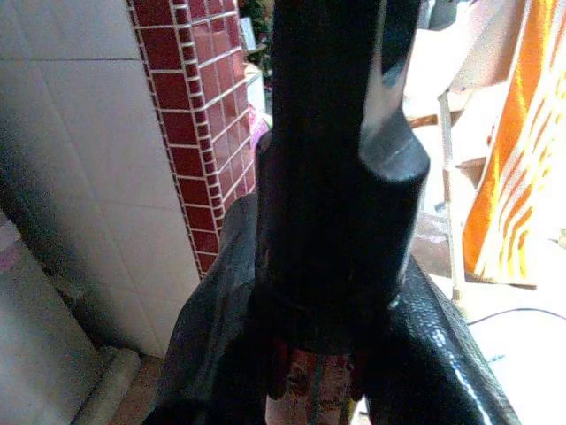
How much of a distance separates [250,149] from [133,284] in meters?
0.38

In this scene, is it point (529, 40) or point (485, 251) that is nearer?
point (529, 40)

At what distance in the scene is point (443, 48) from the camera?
84.5 cm

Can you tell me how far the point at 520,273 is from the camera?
101.4 cm

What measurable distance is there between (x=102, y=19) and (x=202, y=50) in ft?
0.40

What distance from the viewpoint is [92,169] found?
0.58m

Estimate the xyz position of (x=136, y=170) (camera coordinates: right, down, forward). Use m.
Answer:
(-0.234, -0.062, 0.553)

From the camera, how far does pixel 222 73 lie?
1.662ft

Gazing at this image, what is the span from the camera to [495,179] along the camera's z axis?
35.29 inches

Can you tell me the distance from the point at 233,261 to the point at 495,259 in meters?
1.12

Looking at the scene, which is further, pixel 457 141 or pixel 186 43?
pixel 457 141

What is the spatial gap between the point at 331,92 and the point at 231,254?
35 mm

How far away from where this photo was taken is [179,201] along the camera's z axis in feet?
1.83

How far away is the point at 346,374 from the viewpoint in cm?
6.7

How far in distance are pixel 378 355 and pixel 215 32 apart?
500mm

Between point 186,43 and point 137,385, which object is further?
point 137,385

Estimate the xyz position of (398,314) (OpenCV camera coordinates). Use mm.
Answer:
(18, 17, 60)

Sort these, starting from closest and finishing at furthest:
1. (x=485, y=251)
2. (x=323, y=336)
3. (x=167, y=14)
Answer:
(x=323, y=336)
(x=167, y=14)
(x=485, y=251)

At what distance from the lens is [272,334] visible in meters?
0.06

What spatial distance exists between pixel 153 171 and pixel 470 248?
863mm

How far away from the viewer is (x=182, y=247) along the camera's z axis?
0.62 metres

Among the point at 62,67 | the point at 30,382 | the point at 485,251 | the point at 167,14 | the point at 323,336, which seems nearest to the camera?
the point at 323,336

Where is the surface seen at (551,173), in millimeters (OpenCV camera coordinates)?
(669, -93, 911)
